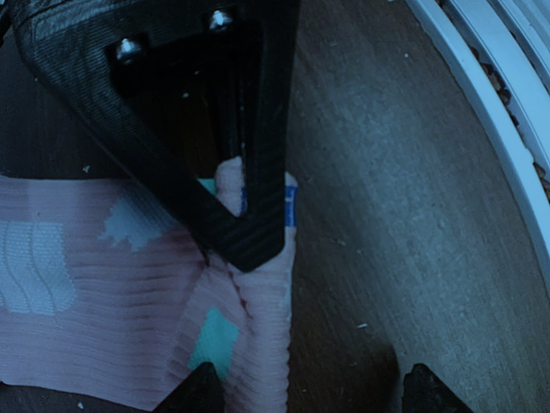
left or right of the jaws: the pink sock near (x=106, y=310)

Left

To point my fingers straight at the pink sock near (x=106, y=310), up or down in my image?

Up

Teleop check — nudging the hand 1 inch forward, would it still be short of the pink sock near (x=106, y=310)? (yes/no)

No

